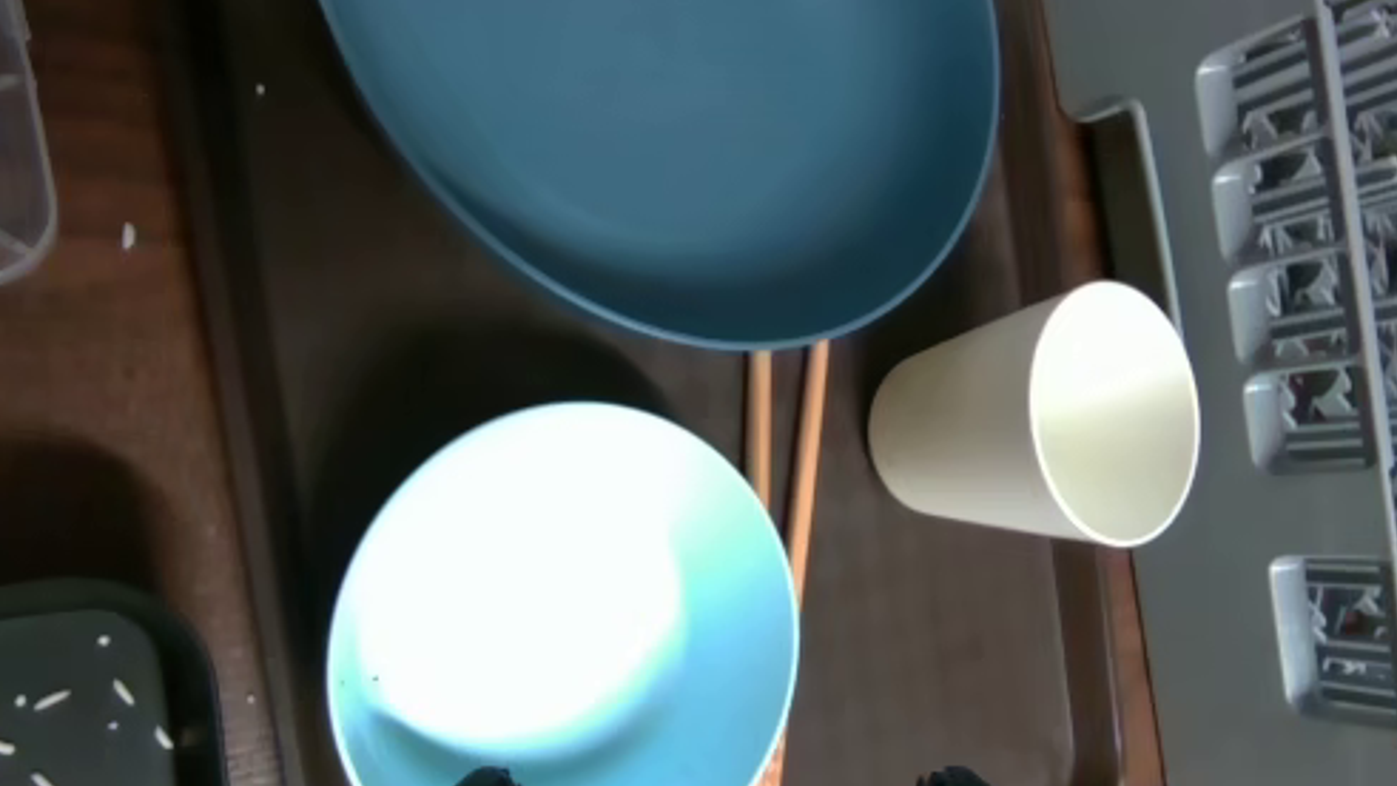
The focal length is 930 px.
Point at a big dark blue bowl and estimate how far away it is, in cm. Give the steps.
Pixel: (698, 135)
Edges: (411, 160), (988, 160)
Size in pixels = 988 - 411 = 577 px
Physical size: about 16.6 cm
Depth = focal length * physical size / size in pixels = 930 * 16.6 / 577 = 26.8 cm
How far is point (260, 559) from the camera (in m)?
0.225
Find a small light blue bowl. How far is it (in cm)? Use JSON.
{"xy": [567, 619], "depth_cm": 26.1}
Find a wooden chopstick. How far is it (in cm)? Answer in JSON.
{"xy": [806, 448], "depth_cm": 30.6}
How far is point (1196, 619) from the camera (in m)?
0.378
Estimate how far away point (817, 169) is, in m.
0.299
